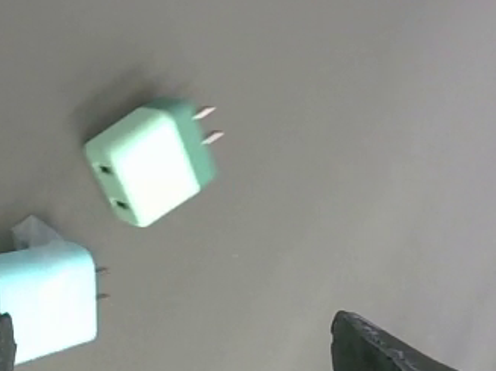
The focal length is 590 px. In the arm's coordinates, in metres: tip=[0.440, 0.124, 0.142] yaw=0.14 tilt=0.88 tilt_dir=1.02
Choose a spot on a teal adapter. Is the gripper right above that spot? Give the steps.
Teal adapter: at (40, 282)
Where the gripper would land: (11, 254)
Offset right in the image ≈ 0.008 m
Offset up in the image ≈ -0.010 m
Image right, in the arm's axes = (cos(yaw), sin(yaw)) = (cos(0.14), sin(0.14)) = (0.990, 0.140)
Image up, in the arm's axes = (-sin(yaw), cos(yaw)) = (-0.140, 0.990)
Move = offset right × image right + offset up × image up = 0.008 × (0.990, 0.140) + (-0.010) × (-0.140, 0.990) = (0.009, -0.009) m
Target = tip + move = (0.440, 0.124) + (0.009, -0.009) = (0.449, 0.115) m
Distance to move = √(0.009² + (-0.009)²) = 0.013 m
Lined up (within 0.02 m)? 0.013 < 0.02, so yes
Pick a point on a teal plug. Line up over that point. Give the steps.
Teal plug: at (150, 161)
Where the gripper would land: (11, 254)
Offset right in the image ≈ 0.060 m
Offset up in the image ≈ 0.033 m
Image right, in the arm's axes = (cos(yaw), sin(yaw)) = (cos(0.14), sin(0.14)) = (0.990, 0.140)
Image up, in the arm's axes = (-sin(yaw), cos(yaw)) = (-0.140, 0.990)
Move = offset right × image right + offset up × image up = 0.060 × (0.990, 0.140) + 0.033 × (-0.140, 0.990) = (0.055, 0.041) m
Target = tip + move = (0.440, 0.124) + (0.055, 0.041) = (0.495, 0.165) m
Distance to move = √(0.055² + 0.041²) = 0.069 m
Lined up before moving (within 0.02 m)? 0.069 ≥ 0.02, so no
